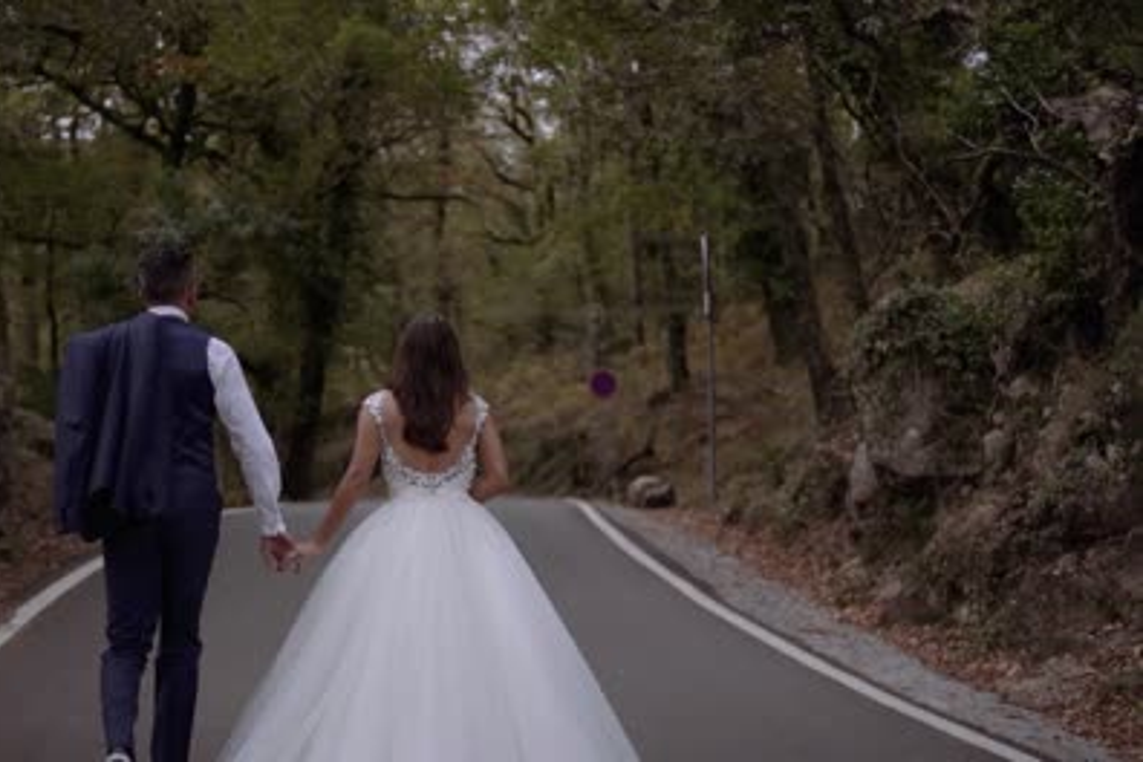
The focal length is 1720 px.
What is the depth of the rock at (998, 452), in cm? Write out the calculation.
Opposite edges: (997, 427), (997, 472)
Actual size ~ 33.9 cm
Size in the image = 472 - 427 = 45 px
Distance = focal length * actual size / size in the image = 1720 * 33.9 / 45 = 1295.7 cm
